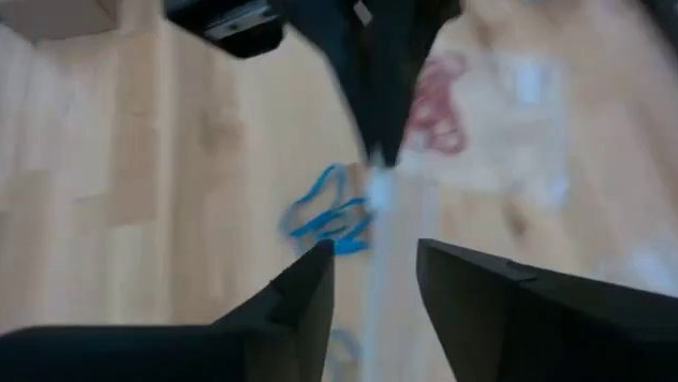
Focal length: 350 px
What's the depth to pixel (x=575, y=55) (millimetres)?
365 millimetres.
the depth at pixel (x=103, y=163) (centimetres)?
33.6 centimetres.
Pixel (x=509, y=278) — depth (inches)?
2.6 inches.
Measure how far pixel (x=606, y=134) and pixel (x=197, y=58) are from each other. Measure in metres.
0.425 metres.
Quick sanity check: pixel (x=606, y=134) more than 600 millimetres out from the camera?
No.
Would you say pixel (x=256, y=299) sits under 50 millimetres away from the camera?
No.
